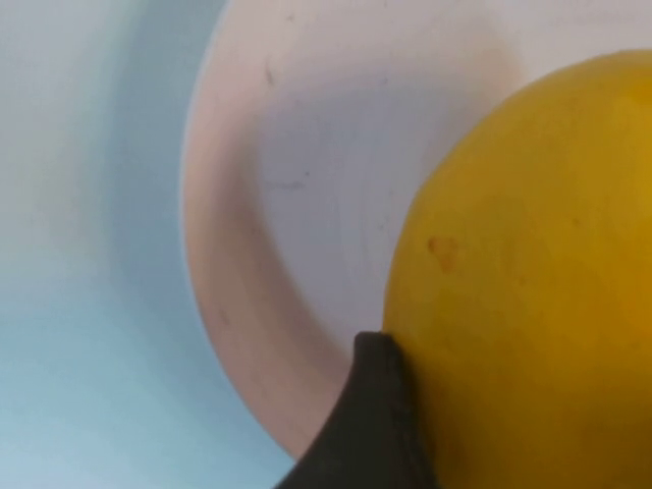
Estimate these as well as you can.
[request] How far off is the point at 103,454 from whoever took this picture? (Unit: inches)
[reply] It's 7.9 inches away.
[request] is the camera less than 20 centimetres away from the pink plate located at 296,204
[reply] Yes.
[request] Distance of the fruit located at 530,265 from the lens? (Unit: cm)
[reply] Depth: 8.7 centimetres.
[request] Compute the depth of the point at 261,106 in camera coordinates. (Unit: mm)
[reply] I'd say 150 millimetres.
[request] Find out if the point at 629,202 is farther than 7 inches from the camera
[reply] No.
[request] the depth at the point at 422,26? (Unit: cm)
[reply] 14.7 centimetres from the camera.
